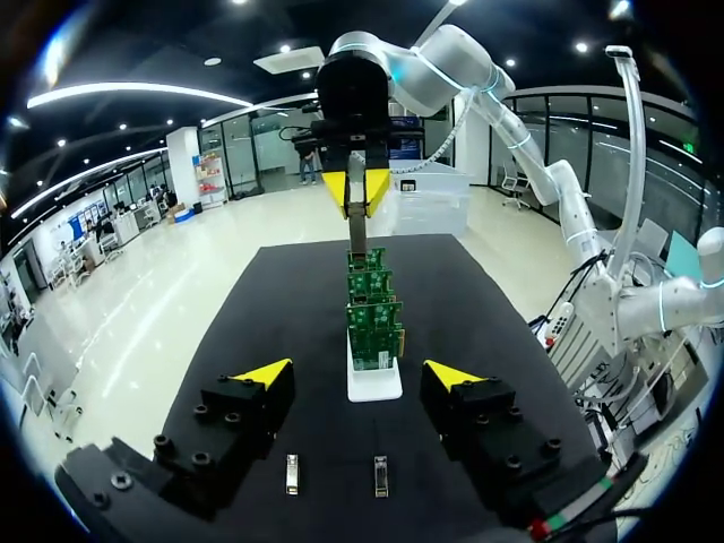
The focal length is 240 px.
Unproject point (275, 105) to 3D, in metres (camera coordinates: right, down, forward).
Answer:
(-2.166, -4.137, 4.429)

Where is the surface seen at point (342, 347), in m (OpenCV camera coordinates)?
(-0.039, 0.128, 0.406)

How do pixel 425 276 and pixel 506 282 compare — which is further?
pixel 506 282

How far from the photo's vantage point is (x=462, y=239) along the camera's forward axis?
267.0 centimetres

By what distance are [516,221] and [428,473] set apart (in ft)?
13.55

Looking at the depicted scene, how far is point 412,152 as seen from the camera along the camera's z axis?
15.060 ft

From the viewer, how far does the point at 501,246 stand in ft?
8.21

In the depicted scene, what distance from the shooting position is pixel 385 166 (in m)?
0.19

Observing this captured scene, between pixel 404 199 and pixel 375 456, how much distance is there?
2.34 m

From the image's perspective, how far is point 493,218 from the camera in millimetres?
3350

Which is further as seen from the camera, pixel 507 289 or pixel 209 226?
pixel 209 226

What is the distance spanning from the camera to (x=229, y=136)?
4.61 meters

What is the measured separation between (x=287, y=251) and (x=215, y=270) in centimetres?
210.4

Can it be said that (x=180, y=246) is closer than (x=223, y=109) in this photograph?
Yes

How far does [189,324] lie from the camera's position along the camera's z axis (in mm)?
1583

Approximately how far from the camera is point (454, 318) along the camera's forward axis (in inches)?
17.83

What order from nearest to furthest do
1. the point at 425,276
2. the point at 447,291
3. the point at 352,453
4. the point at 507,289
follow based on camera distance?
the point at 352,453 → the point at 447,291 → the point at 425,276 → the point at 507,289

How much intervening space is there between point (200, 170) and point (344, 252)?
6111 mm

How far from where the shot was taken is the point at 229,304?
0.52 metres

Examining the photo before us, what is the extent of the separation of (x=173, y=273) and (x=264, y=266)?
2692 millimetres

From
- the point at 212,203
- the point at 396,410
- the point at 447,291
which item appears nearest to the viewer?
the point at 396,410

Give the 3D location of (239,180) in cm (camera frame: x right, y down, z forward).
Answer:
(-320.5, -243.4, 515.9)

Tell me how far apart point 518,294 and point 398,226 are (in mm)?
1389
